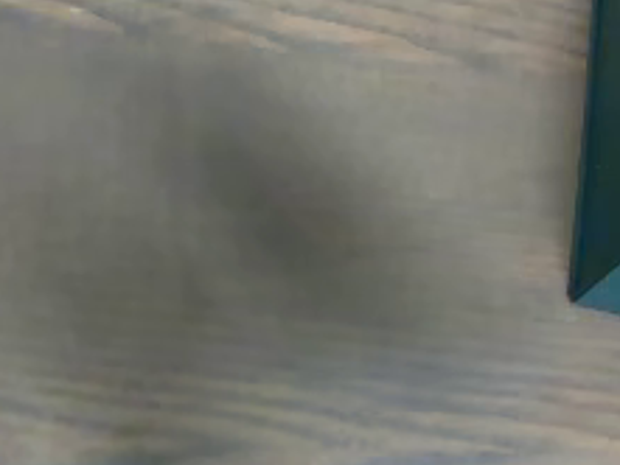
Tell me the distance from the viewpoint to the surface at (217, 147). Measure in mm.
402
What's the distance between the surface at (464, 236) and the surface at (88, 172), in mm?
164
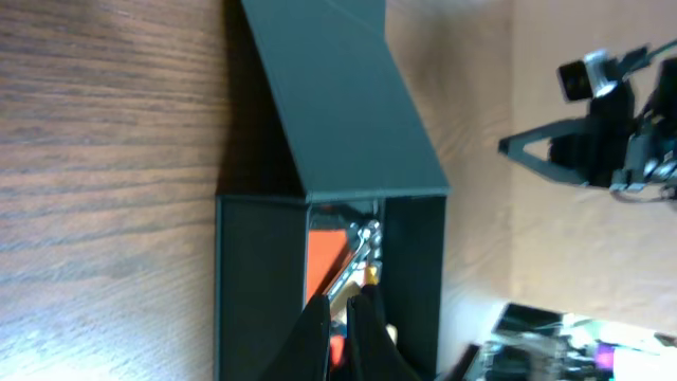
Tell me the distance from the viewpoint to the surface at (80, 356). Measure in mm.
171
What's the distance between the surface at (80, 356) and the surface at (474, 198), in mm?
625
